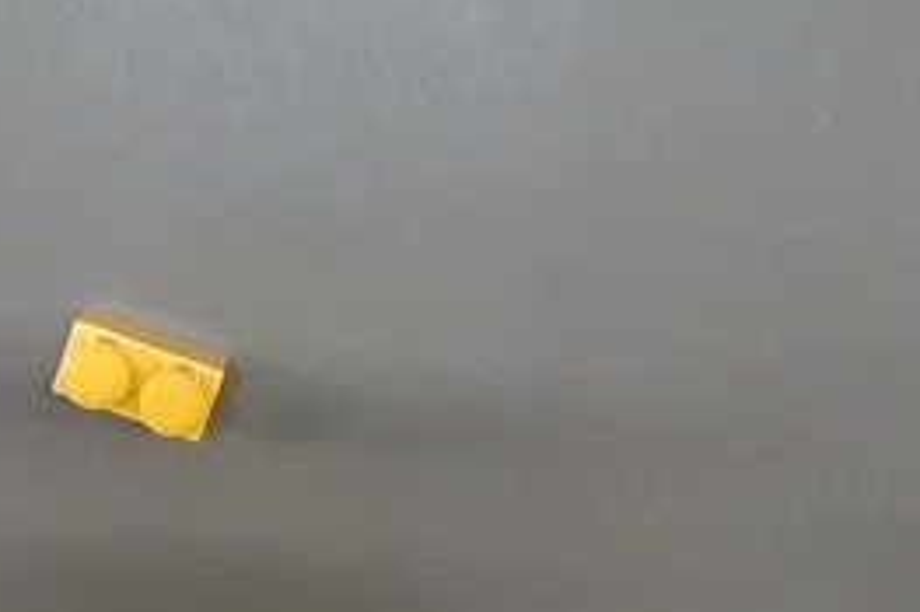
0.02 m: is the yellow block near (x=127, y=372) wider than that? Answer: Yes.
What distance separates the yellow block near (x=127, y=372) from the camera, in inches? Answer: 20.8 in.
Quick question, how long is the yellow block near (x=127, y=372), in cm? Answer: 6.1 cm.
